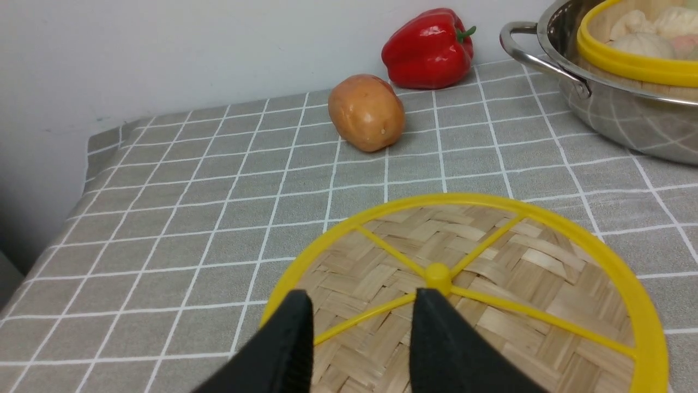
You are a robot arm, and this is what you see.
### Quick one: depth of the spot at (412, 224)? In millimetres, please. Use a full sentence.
Relative to the camera, the spot at (412, 224) sits at a depth of 341 millimetres.

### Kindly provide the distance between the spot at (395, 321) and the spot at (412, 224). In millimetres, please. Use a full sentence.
The distance from the spot at (395, 321) to the spot at (412, 224) is 83 millimetres.

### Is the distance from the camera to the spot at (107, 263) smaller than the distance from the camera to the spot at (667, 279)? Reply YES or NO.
NO

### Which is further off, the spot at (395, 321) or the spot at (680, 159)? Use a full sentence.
When the spot at (395, 321) and the spot at (680, 159) are compared by camera distance, the farther is the spot at (680, 159).

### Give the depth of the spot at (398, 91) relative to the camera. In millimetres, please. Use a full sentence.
The camera's distance to the spot at (398, 91) comes out to 510 millimetres.

